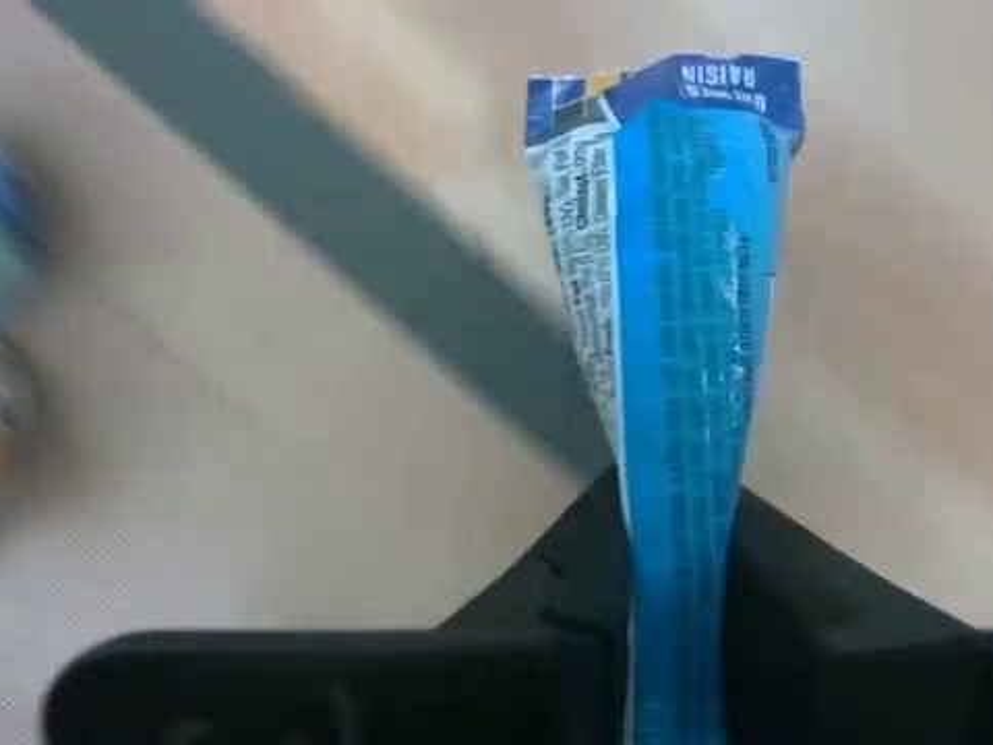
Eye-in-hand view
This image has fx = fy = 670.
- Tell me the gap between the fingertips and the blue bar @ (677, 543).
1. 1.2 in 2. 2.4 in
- 1.
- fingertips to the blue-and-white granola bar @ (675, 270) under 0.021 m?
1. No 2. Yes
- 1.
